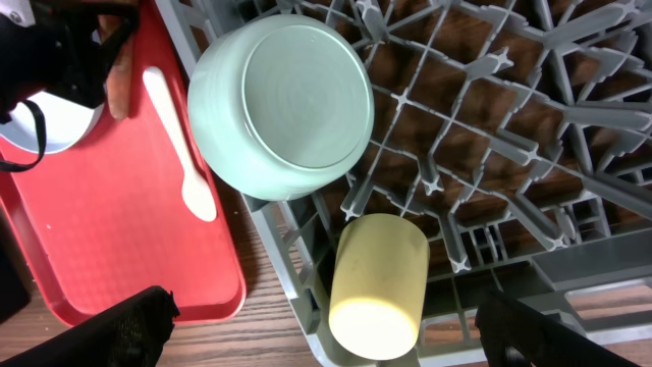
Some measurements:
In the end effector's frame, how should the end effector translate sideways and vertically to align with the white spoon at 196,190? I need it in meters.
left by 0.127 m / down by 0.071 m

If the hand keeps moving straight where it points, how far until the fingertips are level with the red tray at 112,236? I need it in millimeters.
approx. 250 mm

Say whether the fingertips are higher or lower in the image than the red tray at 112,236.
lower

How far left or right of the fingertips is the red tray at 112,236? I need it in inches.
left by 9.8 in

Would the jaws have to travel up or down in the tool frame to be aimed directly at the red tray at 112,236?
down

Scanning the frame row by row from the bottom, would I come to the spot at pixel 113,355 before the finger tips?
yes

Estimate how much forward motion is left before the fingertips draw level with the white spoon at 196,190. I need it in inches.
approx. 8.7 in

